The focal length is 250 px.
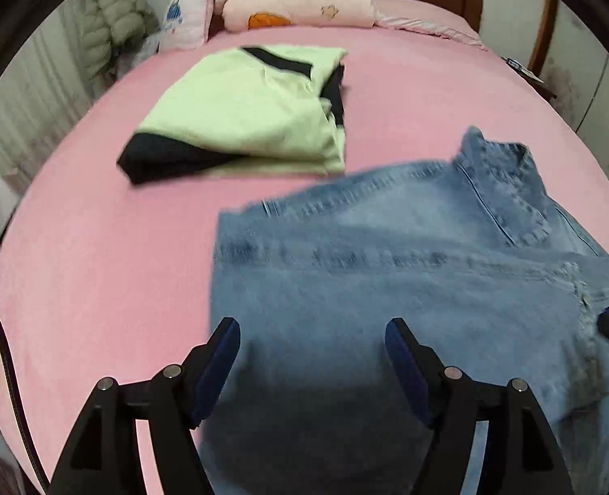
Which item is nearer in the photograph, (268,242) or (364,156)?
(268,242)

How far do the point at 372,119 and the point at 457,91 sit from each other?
291 millimetres

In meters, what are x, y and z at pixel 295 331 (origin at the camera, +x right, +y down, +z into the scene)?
(-0.006, 0.053, 0.152)

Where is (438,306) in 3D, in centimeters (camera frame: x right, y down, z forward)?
(9.2, 4.0, 15.2)

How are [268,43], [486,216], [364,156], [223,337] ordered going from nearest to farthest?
[223,337]
[486,216]
[364,156]
[268,43]

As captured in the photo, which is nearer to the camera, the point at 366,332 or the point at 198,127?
the point at 366,332

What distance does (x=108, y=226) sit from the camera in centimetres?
23.0

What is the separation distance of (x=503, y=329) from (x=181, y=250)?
0.273m

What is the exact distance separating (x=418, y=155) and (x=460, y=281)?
0.164 metres

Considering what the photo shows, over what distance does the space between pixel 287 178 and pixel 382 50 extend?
1.946 feet

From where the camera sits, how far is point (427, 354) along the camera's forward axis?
81 millimetres

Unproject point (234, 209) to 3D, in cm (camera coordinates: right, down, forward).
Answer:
(-6.5, -3.6, 22.5)

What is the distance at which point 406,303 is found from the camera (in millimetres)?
157

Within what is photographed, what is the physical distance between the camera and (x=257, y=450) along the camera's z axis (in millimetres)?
109

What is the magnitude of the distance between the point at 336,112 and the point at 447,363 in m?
0.257

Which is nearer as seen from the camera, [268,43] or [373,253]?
[373,253]

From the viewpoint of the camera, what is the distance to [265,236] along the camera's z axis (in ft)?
0.636

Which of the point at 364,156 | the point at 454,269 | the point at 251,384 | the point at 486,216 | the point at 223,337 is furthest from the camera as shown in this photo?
the point at 364,156

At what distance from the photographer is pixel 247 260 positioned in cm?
18.3

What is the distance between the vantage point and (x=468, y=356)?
0.127 meters

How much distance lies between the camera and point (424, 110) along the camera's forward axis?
1.045 feet

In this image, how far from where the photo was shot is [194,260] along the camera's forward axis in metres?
0.198

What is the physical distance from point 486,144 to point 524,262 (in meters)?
0.170
